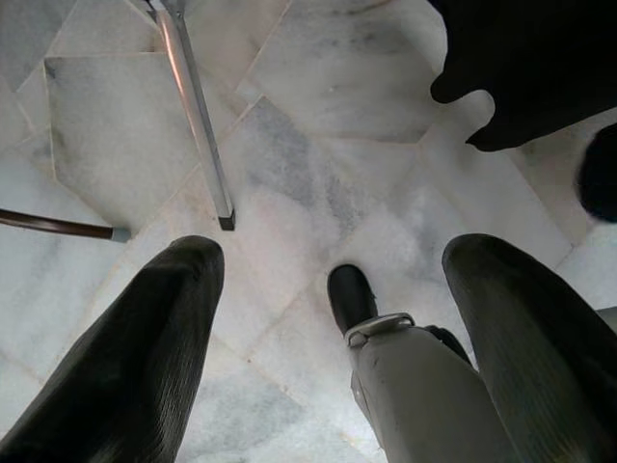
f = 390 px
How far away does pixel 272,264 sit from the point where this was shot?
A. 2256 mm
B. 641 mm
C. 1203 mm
B
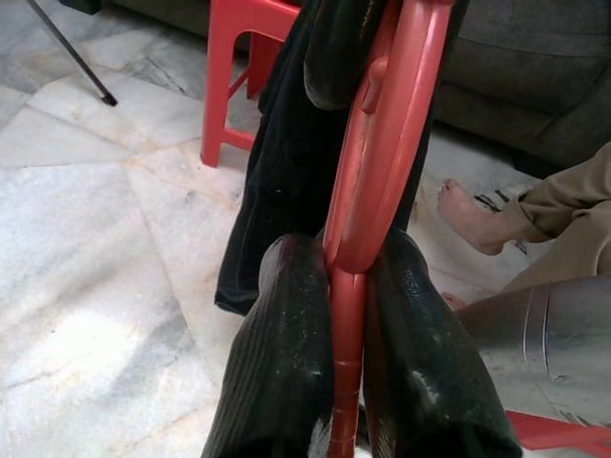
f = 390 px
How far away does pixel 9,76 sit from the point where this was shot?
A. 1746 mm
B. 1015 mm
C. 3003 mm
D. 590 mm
B
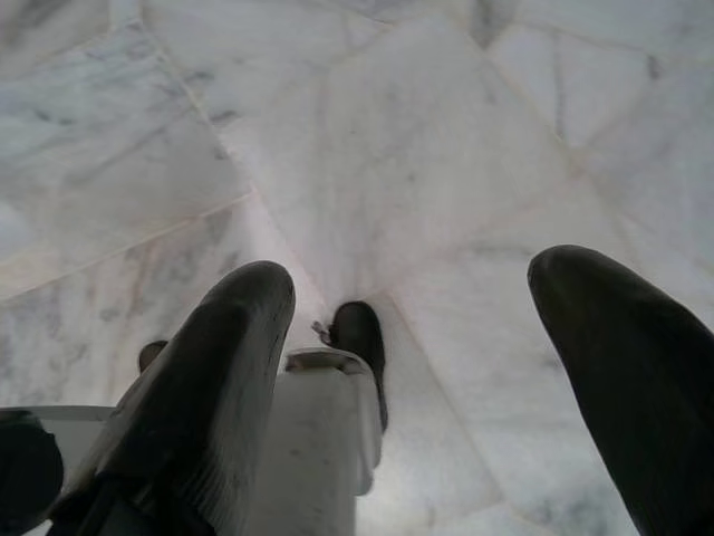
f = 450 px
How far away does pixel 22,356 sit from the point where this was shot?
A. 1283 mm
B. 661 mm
B
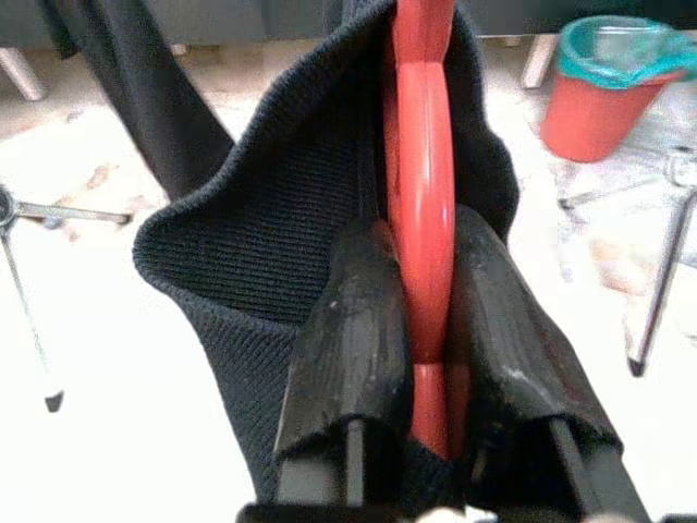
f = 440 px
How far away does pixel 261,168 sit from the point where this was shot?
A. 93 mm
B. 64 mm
A
